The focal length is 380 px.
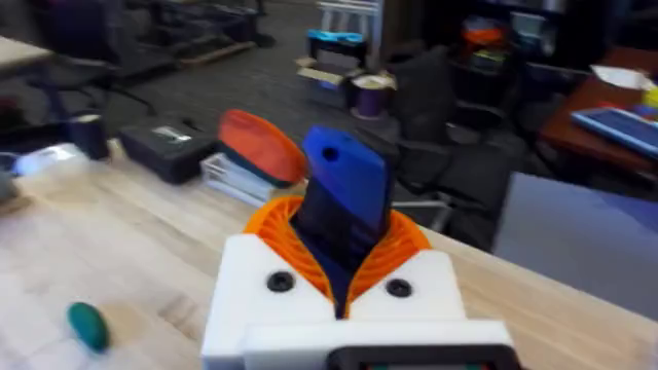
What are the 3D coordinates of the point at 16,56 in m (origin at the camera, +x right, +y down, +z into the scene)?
(-1.648, -0.647, 1.954)

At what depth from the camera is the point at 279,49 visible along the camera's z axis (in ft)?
15.39

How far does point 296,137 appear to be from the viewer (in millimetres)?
2822

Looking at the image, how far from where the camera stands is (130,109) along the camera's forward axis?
312.0 centimetres

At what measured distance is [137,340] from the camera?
51.2 cm

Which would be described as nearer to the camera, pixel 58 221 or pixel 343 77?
pixel 58 221

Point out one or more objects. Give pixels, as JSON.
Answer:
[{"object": "screwdriver", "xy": [344, 200]}]

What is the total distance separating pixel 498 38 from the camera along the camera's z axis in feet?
11.39

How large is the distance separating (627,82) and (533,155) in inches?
21.79

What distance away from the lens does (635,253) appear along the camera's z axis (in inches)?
49.76

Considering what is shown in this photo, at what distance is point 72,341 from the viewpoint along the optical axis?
0.51 metres

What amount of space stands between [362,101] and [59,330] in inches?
109.16

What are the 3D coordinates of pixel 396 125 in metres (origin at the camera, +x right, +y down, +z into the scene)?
(0.506, -0.435, 3.020)

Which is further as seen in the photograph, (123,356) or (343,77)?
(343,77)

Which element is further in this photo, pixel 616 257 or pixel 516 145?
pixel 516 145

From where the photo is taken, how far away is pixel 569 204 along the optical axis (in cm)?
141.8

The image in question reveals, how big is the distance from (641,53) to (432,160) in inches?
63.34

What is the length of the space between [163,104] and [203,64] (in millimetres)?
1126
